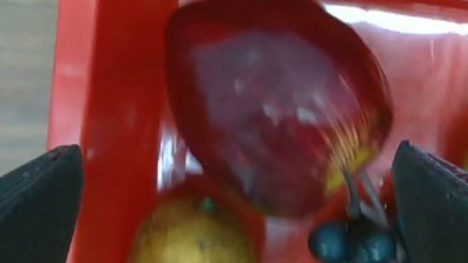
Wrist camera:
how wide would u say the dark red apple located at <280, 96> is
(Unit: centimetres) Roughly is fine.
Approximately 8 cm
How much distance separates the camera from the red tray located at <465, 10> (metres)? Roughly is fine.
Approximately 0.23 m
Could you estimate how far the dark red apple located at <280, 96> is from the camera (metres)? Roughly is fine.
Approximately 0.17 m
